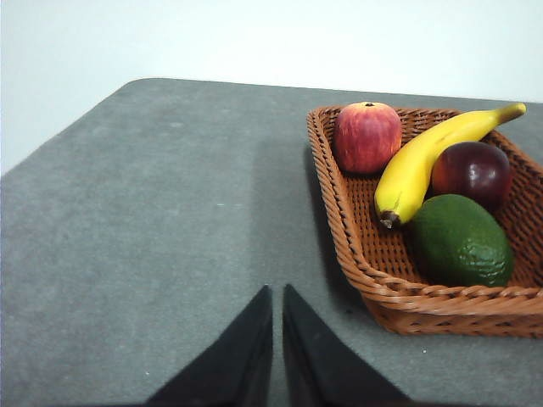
- Any idea how far the basket @ 399,292 is from the avocado @ 462,242? Roughly is fine. Spell it out.
- eight centimetres
- Answer this for the image: the spot at 329,370 closer to the camera than the spot at 484,272? (Y/N)
- Y
- Farther one, the avocado @ 462,242 or the basket @ 399,292?
- the avocado
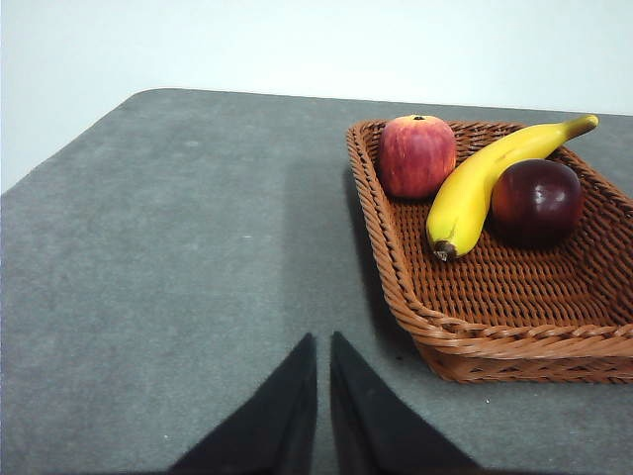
- Any idea how far the wicker basket @ 436,326 is from the maroon fruit @ 536,200? Roughly is fine. Spell it out.
- seventeen centimetres
- Answer this for the image: the spot at 600,68 closer to the camera than the wicker basket @ 436,326? (Y/N)
- N
- Farther one, the apple @ 415,156 or the spot at 575,33?
- the spot at 575,33
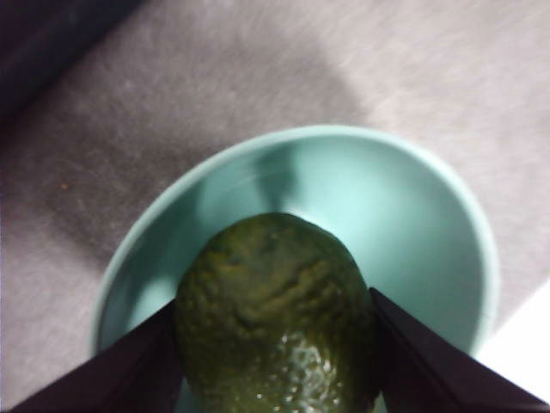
- Any idea how far the bowl @ 412,198 is from the avocado @ 275,323? Roughly is fine. Spell it out.
- eleven centimetres
- Answer this for the image: the avocado @ 275,323 closer to the camera than the spot at 175,266? (Y/N)
- Y
- Farther one, the bowl @ 412,198 or the spot at 38,77?
- the bowl @ 412,198
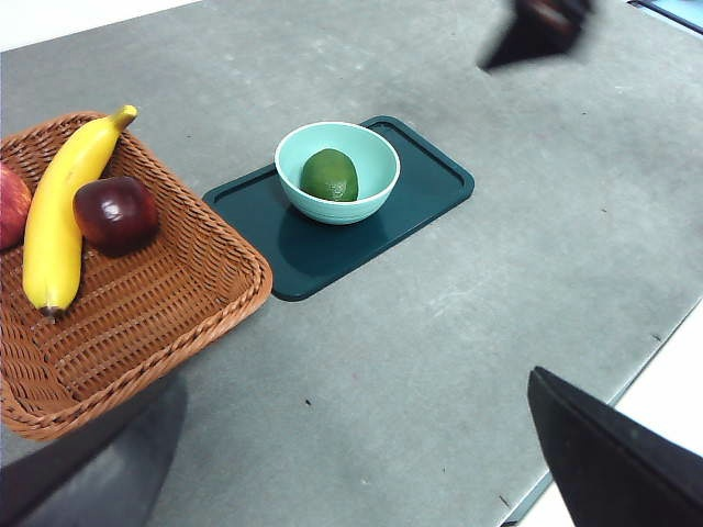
- Any idea how far the avocado @ 331,176 is from the spot at 223,479? Roughly is fine. Spell it out.
- twenty-eight centimetres
- Answer this for the image: the spot at 164,148 closer to the camera than the avocado @ 331,176? (Y/N)
- N
- Farther one, the spot at 339,228 or the spot at 223,479?
- the spot at 339,228
